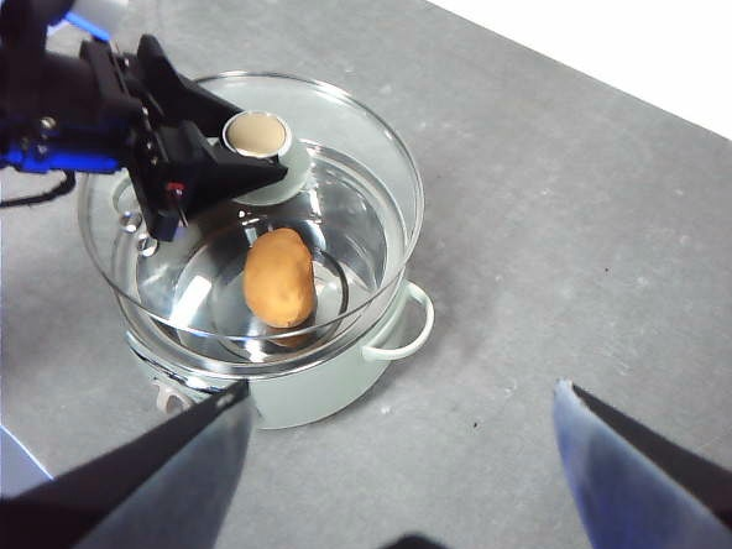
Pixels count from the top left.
How far are the tips of the gripper jaws from the potato (centimetres)? Return JSON.
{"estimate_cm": 35.7}

Could you estimate how far the pot handle at <372, 354> is from the fingertips of the gripper (centimetres)? Return JSON.
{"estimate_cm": 30.1}

